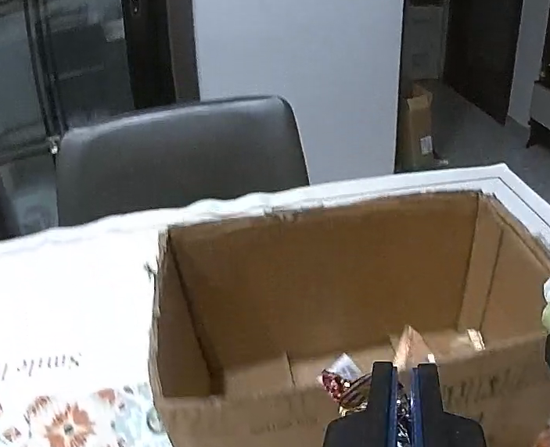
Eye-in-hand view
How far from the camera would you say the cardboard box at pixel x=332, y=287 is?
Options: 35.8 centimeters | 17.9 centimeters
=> 35.8 centimeters
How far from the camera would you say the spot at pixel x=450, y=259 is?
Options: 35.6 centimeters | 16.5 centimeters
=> 35.6 centimeters
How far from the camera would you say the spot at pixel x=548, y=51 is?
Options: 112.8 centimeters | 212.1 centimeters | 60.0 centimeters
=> 212.1 centimeters
